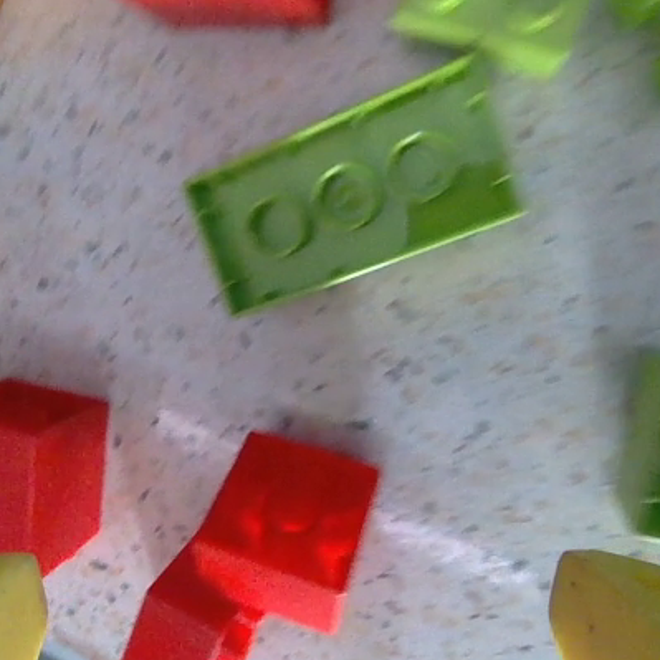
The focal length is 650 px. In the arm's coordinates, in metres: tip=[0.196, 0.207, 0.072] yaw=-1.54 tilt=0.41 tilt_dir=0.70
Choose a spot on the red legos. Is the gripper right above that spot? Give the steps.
Red legos: pixel (285, 520)
Going straight down, the gripper lands at: (358, 463)
Gap right in the image ≈ -0.013 m
Gap up in the image ≈ -0.009 m
Image right, in the arm's axes = (cos(yaw), sin(yaw)) = (cos(-1.54), sin(-1.54)) = (0.031, -1.000)
Image up, in the arm's axes = (-sin(yaw), cos(yaw)) = (1.000, 0.031)
Move = gap right · image right + gap up · image up = -0.013 · (0.031, -1.000) + (-0.009) · (1.000, 0.031) = (-0.009, 0.013) m
Target = tip + move = (0.196, 0.207) + (-0.009, 0.013) = (0.187, 0.220) m
Length of the move = √((-0.009)² + 0.013²) = 0.016 m
Lined up (within 0.02 m)? 0.016 < 0.02, so yes
